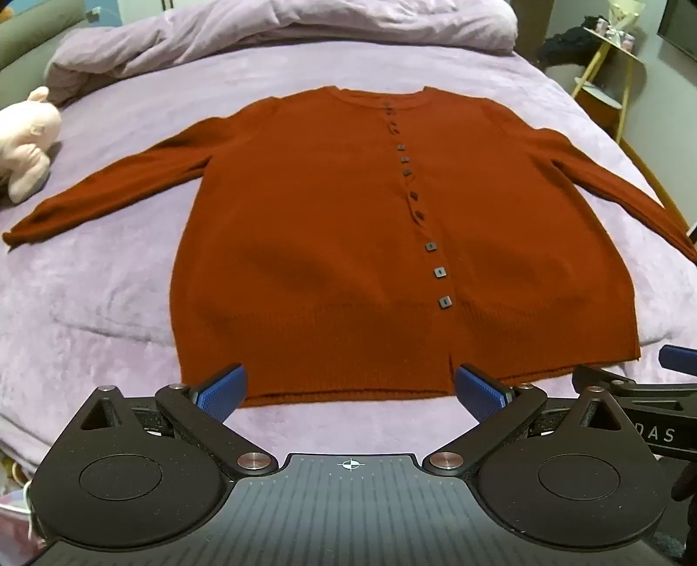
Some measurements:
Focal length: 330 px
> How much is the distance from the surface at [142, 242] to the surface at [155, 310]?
Around 4 inches, point to point.
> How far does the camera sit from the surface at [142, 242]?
It's 12 inches away.
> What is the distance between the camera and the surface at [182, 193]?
14 inches from the camera.
